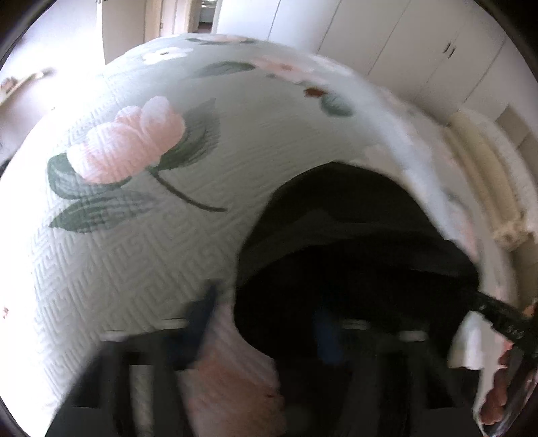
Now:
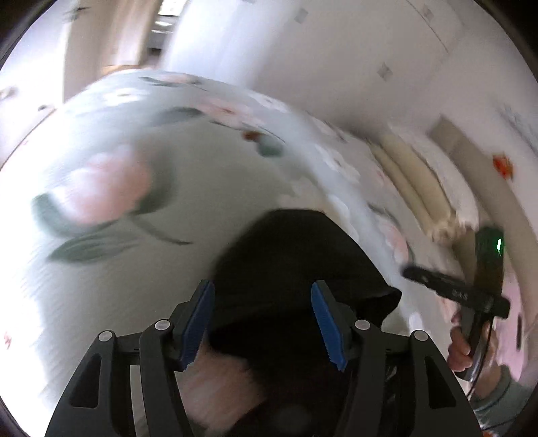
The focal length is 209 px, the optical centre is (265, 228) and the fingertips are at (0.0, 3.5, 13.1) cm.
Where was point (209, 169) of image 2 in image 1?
[260, 122]
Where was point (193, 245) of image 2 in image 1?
[228, 211]
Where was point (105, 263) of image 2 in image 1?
[111, 230]
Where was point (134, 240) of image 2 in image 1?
[151, 202]
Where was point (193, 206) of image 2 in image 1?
[235, 162]
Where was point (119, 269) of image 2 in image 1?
[126, 239]
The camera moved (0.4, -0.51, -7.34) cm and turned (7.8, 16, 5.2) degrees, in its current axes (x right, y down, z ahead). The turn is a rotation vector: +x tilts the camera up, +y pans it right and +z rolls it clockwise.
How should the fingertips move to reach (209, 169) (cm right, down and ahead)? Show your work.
In image 1: (260, 122)
Lens distortion: too large to triangulate
Depth by eye ≈ 33.2 cm
Right of the camera ≈ -9.4 cm
Down from the camera ≈ -9.9 cm
Offset = (right, down, depth) - fingertips = (-9.4, -9.9, 33.2) - (0.0, 3.5, 13.1) = (-9.4, -13.4, 20.1) cm
Between the fingers? no
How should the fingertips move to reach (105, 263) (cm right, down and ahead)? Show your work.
In image 1: (111, 230)
Lens distortion: large, but it mostly cancels out here
Without the rotation = (111, 230) rotated by (-7.8, -16, -5.2) degrees = (-8, 286)
Shift in x = -8 - 105 = -113 px
Pixels from centre = -8 - 265 = -273 px
Depth = (focal length · move right - pixels from centre · move ahead) / shift = (209 · 0.4 - (-273) · (-7.34)) / (-113) = (83.6 - 2003.82) / (-113) = -1920.22 / (-113) = 17.0 cm
Right of the camera ≈ -17.0 cm
Down from the camera ≈ 3.6 cm
Offset = (right, down, depth) - fingertips = (-17.0, 3.6, 17.0) - (0.0, 3.5, 13.1) = (-17.0, 0.1, 3.9) cm
Between the fingers? no
